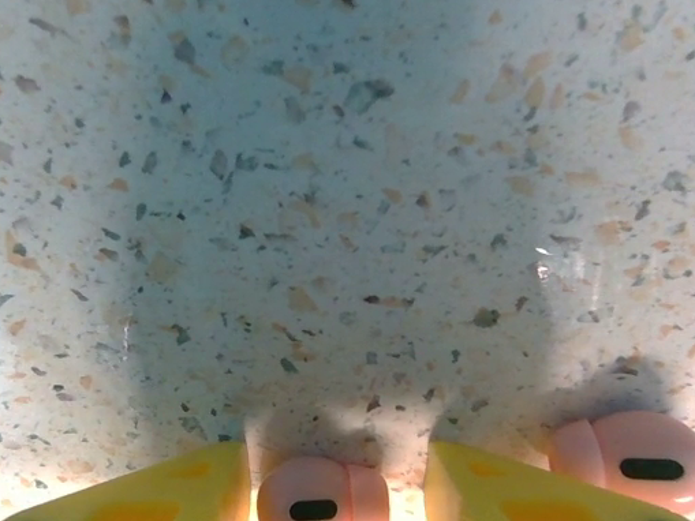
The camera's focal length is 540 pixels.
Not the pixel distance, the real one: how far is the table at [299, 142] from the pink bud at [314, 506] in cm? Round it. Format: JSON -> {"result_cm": 5}
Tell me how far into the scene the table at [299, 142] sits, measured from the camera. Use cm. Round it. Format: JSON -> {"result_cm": 7}
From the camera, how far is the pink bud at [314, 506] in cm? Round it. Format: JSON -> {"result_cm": 8}
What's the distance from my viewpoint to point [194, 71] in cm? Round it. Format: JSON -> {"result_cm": 6}
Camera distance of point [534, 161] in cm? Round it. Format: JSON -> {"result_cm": 7}
